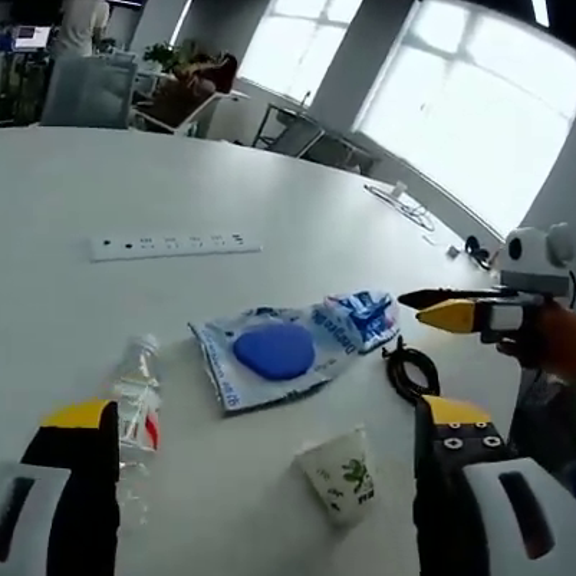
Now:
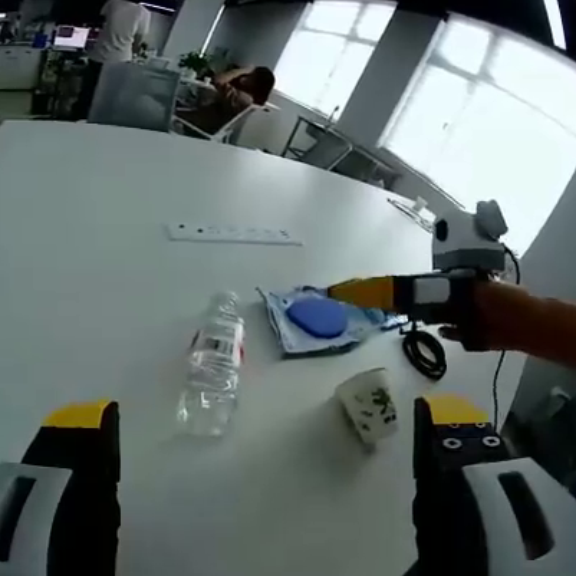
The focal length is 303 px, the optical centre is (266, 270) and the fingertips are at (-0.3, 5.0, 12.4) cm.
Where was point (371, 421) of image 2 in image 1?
[342, 501]
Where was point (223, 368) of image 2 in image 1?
[129, 452]
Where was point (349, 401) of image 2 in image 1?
[314, 475]
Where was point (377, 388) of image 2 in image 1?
[349, 459]
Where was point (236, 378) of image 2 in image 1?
[148, 465]
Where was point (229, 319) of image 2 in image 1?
[136, 384]
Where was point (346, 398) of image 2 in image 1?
[311, 471]
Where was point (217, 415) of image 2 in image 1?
[139, 503]
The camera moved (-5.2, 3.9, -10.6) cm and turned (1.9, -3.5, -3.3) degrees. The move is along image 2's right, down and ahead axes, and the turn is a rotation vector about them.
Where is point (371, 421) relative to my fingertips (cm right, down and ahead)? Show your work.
Match in image 1: (342, 501)
Lens distortion: too large to triangulate
Depth by eye ≈ 29.8 cm
Right of the camera ≈ 11.9 cm
Down from the camera ≈ 17.0 cm
From the fingertips = (right, down, depth) - fingertips = (11.9, 17.0, 29.8) - (-0.3, 5.0, 12.4) = (12.2, 12.0, 17.4) cm
Between the fingers? no
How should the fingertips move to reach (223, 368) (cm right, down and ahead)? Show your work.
Match in image 1: (129, 452)
Lens distortion: too large to triangulate
Depth by eye ≈ 27.1 cm
Right of the camera ≈ -4.0 cm
Down from the camera ≈ 9.1 cm
From the fingertips = (right, down, depth) - fingertips = (-4.0, 9.1, 27.1) - (-0.3, 5.0, 12.4) = (-3.7, 4.1, 14.7) cm
Between the fingers? no
